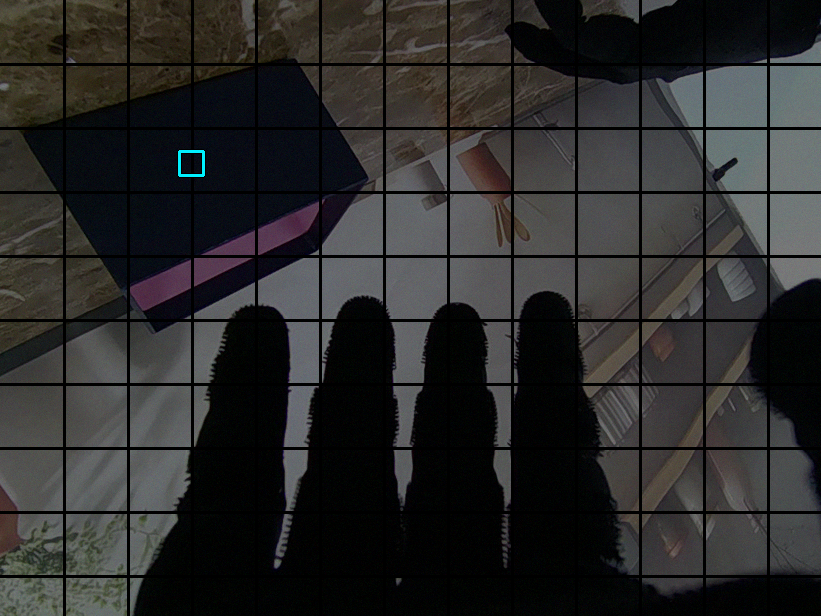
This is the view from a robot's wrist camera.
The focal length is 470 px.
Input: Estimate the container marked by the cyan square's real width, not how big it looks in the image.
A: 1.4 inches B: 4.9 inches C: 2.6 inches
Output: B: 4.9 inches
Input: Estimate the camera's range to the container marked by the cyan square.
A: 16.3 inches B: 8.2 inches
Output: B: 8.2 inches
